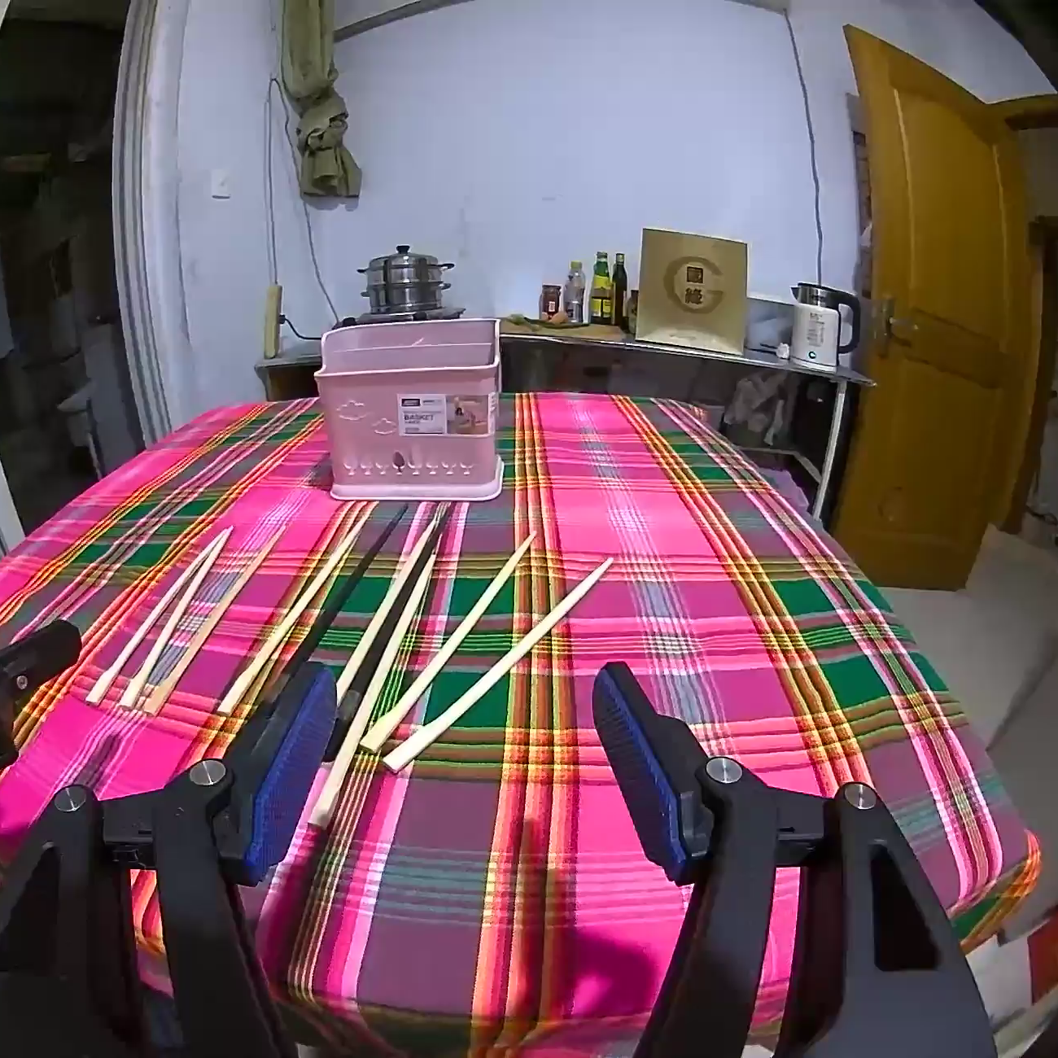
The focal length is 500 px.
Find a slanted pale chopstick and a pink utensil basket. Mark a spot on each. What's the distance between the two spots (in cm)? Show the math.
Slanted pale chopstick: at (430, 732), depth ≈ 20.5 cm
Pink utensil basket: at (407, 395), depth ≈ 37.2 cm
Difference in the image plane ≈ 19.8 cm
Depth difference = 37.2 - 20.5 = 16.7 cm
Straight-line distance = sqrt(difference in the image plane^2 + depth difference^2) = sqrt(19.8^2 + 16.7^2) = 25.9 cm
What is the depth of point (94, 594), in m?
0.304
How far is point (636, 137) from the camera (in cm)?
118.7
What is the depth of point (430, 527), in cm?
36.5
